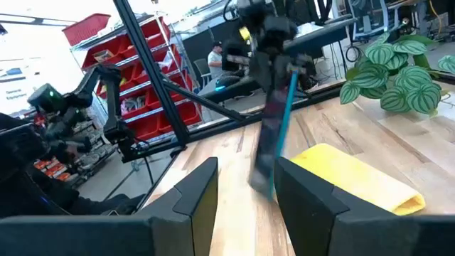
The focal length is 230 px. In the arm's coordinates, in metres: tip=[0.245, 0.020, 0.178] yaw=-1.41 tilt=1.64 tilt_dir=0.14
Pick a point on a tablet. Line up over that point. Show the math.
Tablet: at (274, 142)
Going straight down, the gripper lands: below the image
Offset right in the image ≈ 0.033 m
Offset up in the image ≈ 0.242 m
Image right, in the arm's axes = (cos(yaw), sin(yaw)) = (cos(-1.41), sin(-1.41)) = (0.160, -0.987)
Image up, in the arm's axes = (-sin(yaw), cos(yaw)) = (0.987, 0.160)
Move = offset right × image right + offset up × image up = 0.033 × (0.160, -0.987) + 0.242 × (0.987, 0.160) = (0.244, 0.006) m
New position = tip + move = (0.245, 0.020) + (0.244, 0.006) = (0.489, 0.026) m
Length of the move = √(0.244² + 0.006²) = 0.244 m
Already lined up (within 0.02 m)? 0.244 ≥ 0.02, so no
